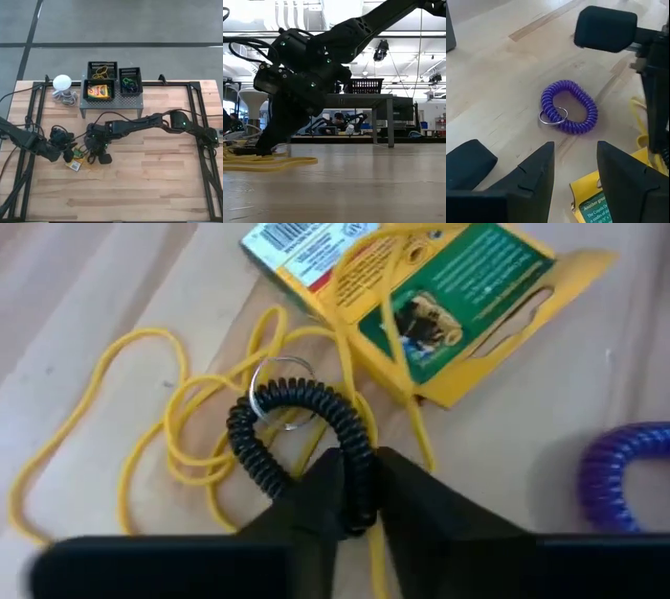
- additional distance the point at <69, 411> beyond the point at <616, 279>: 2 cm
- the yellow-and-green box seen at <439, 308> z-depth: 11 cm
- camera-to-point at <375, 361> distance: 11 cm
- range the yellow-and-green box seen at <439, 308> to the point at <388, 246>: 3 cm
